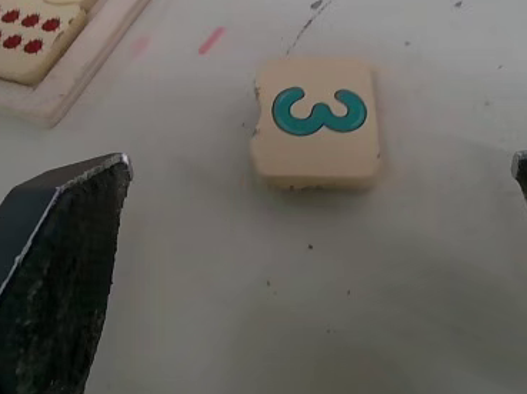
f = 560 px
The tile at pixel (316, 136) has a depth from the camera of 12.1 cm.
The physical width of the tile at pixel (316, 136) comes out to 2.6 cm.
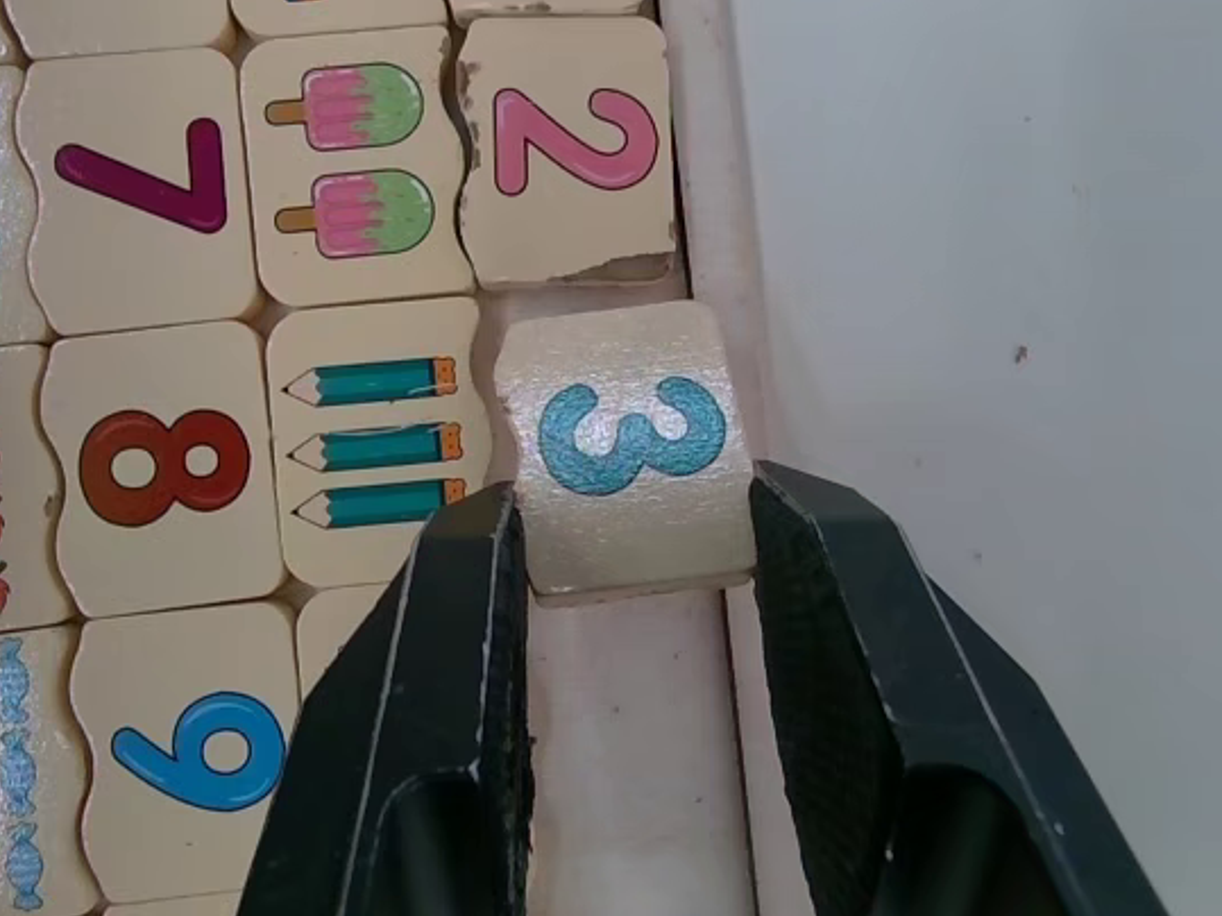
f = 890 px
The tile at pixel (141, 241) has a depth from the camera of 11.2 cm.
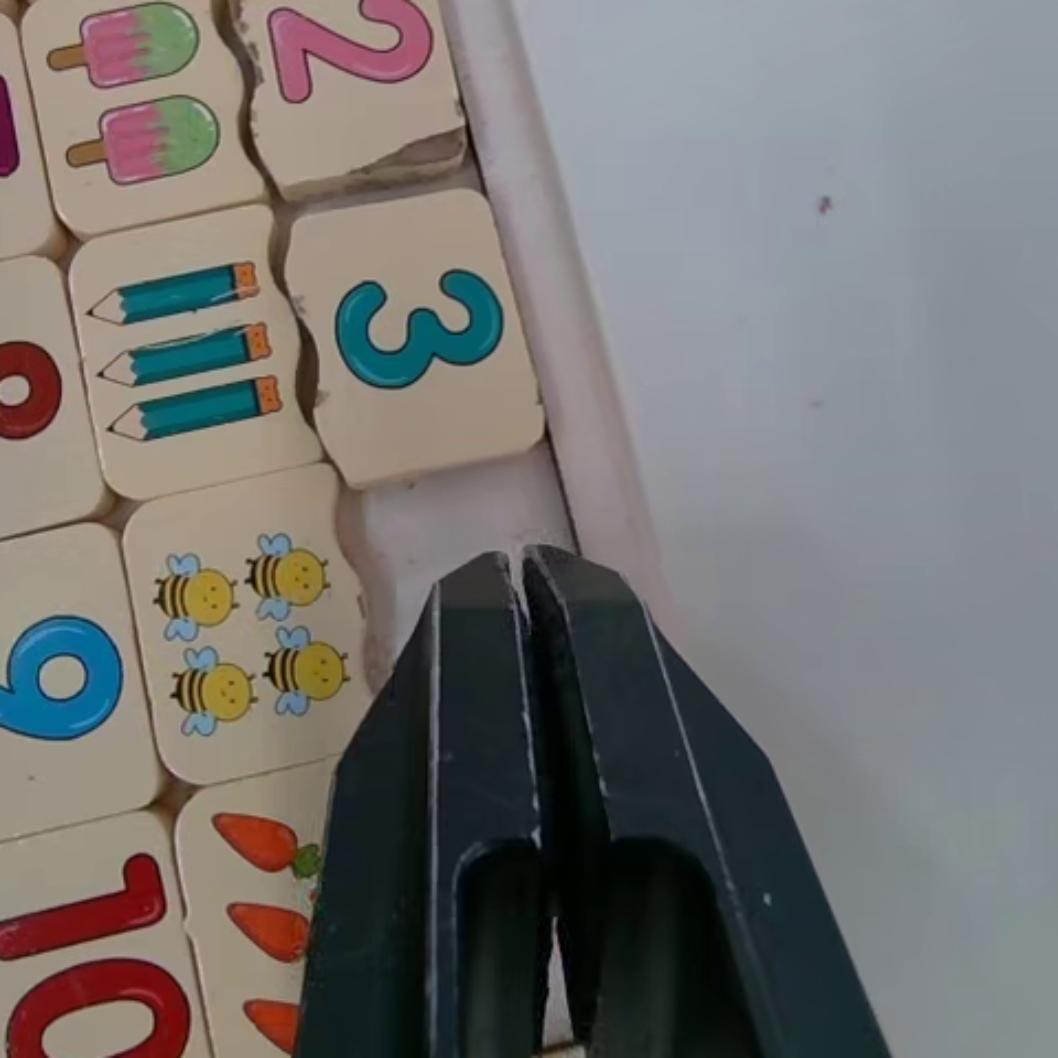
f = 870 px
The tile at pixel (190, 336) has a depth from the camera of 10.9 cm.
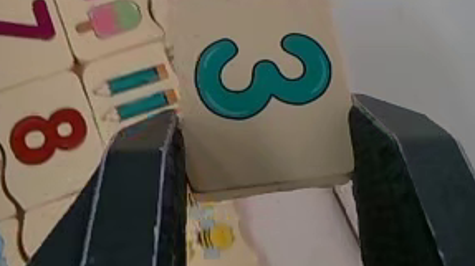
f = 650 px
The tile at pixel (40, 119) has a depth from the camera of 18.2 cm.
